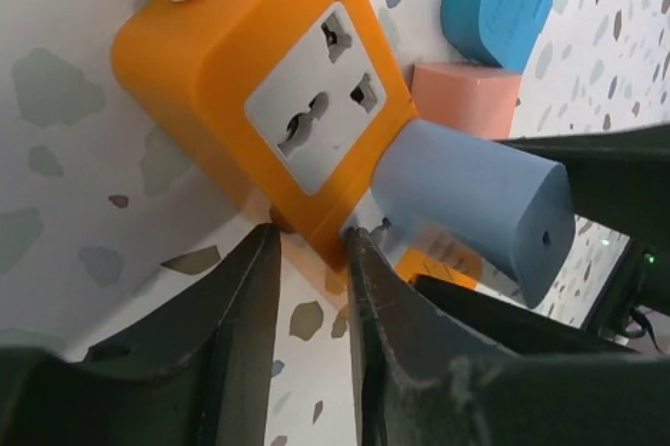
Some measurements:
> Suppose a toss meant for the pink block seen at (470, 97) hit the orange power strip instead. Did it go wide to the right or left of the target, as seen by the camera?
left
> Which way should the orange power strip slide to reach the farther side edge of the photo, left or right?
right
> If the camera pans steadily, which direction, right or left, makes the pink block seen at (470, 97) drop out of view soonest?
left
